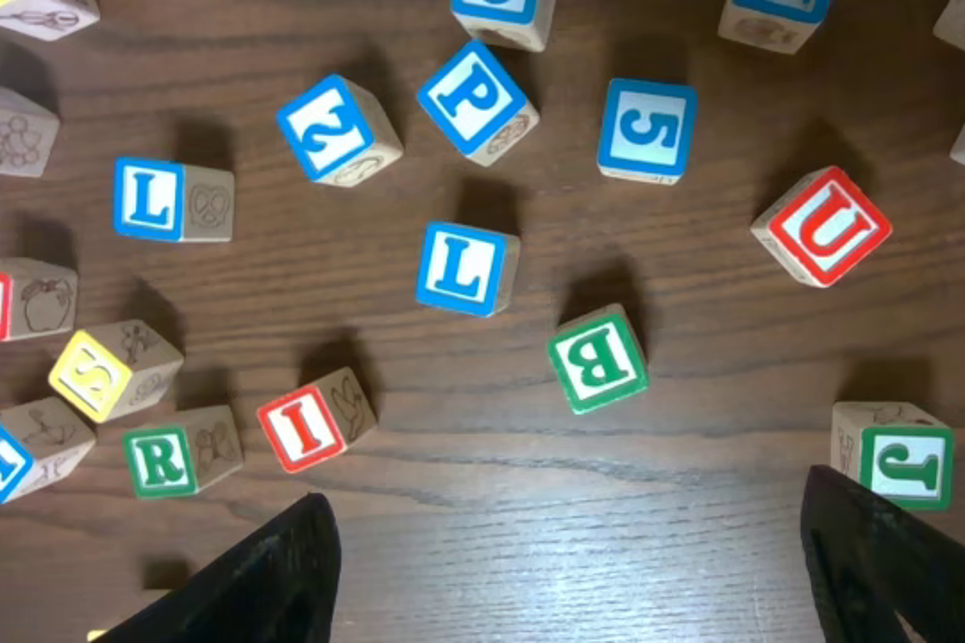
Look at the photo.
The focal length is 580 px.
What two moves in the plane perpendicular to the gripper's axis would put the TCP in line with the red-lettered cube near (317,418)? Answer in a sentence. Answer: The sideways and vertical offset from the gripper's axis to the red-lettered cube near (317,418) is 93 millimeters left and 59 millimeters down.
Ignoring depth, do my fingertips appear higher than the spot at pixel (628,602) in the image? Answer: Yep.
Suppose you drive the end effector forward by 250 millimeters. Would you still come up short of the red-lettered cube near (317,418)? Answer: Nope.
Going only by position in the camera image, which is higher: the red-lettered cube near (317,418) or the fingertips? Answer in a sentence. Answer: The red-lettered cube near (317,418) is higher in the camera image.
